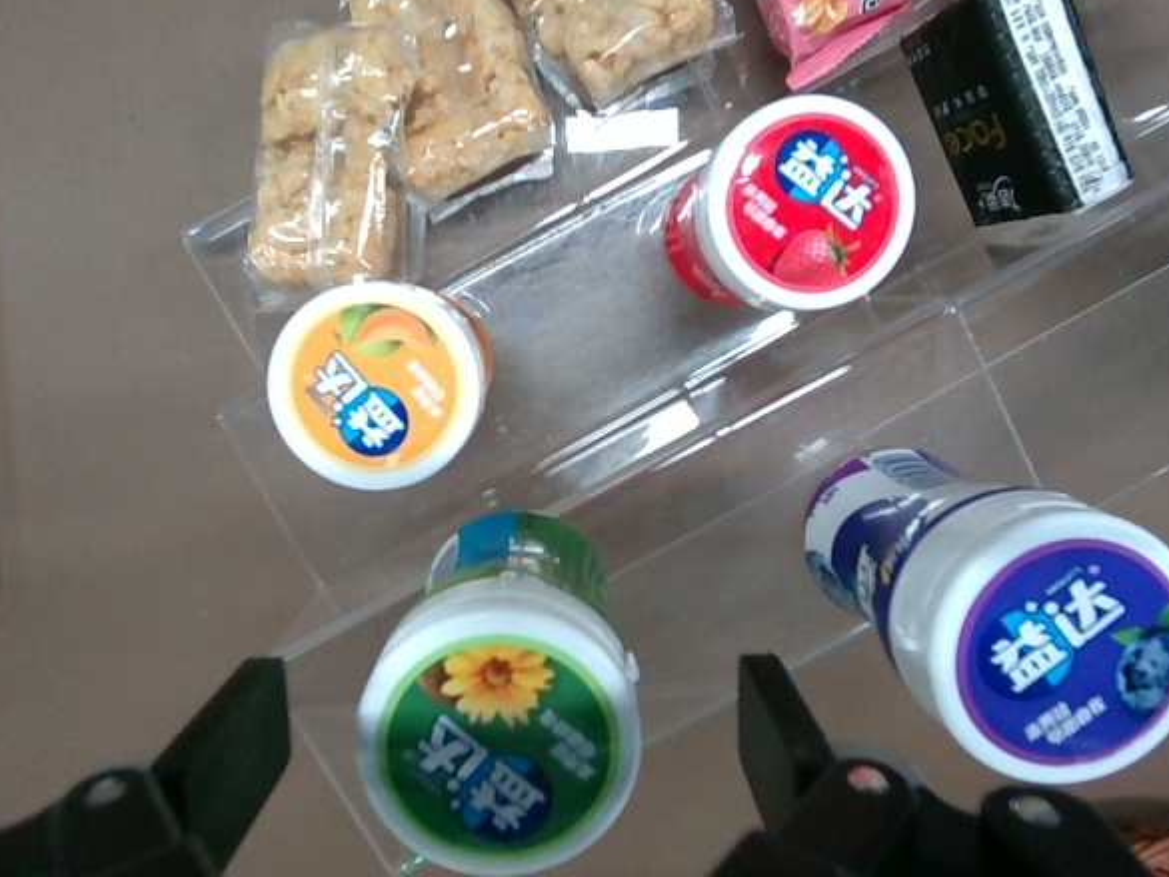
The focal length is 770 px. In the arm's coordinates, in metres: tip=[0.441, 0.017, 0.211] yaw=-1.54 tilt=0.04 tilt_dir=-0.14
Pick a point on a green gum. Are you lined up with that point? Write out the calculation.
Green gum: at (500, 718)
Spot straight below the gripper: (520, 663)
Error right in the image ~ -0.002 m
Error up in the image ~ -0.004 m
Image right, in the arm's axes = (cos(yaw), sin(yaw)) = (cos(-1.54), sin(-1.54)) = (0.031, -1.000)
Image up, in the arm's axes = (-sin(yaw), cos(yaw)) = (1.000, 0.031)
Move = error right * image right + error up * image up = -0.002 * (0.031, -1.000) + (-0.004) * (1.000, 0.031) = (-0.004, 0.002) m
Goal = tip + move = (0.441, 0.017) + (-0.004, 0.002) = (0.437, 0.019) m
Distance to move = sqrt((-0.004)**2 + 0.002**2) = 0.004 m
Lined up (within 0.02 m)? 0.004 < 0.02, so yes
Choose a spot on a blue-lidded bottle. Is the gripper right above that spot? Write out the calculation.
Blue-lidded bottle: at (1030, 608)
Spot straight below the gripper: (520, 663)
Error right in the image ~ 0.096 m
Error up in the image ~ 0.013 m
Image right, in the arm's axes = (cos(yaw), sin(yaw)) = (cos(-1.54), sin(-1.54)) = (0.031, -1.000)
Image up, in the arm's axes = (-sin(yaw), cos(yaw)) = (1.000, 0.031)
Move = error right * image right + error up * image up = 0.096 * (0.031, -1.000) + 0.013 * (1.000, 0.031) = (0.016, -0.096) m
Goal = tip + move = (0.441, 0.017) + (0.016, -0.096) = (0.457, -0.079) m
Distance to move = sqrt(0.016**2 + (-0.096)**2) = 0.097 m
Lined up (within 0.02 m)? 0.097 >= 0.02, so no
